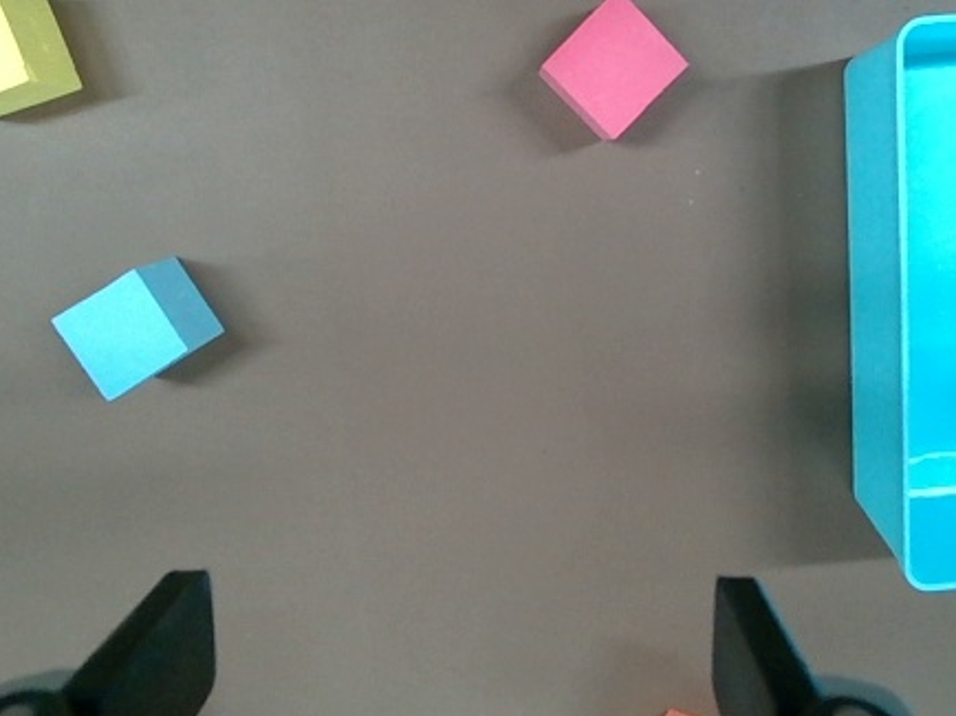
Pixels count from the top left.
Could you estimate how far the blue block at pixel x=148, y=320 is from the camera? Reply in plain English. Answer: The z-distance from the camera to the blue block at pixel x=148, y=320 is 49.2 cm.
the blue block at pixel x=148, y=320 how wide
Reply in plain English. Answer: The real-world width of the blue block at pixel x=148, y=320 is close to 7.9 cm.
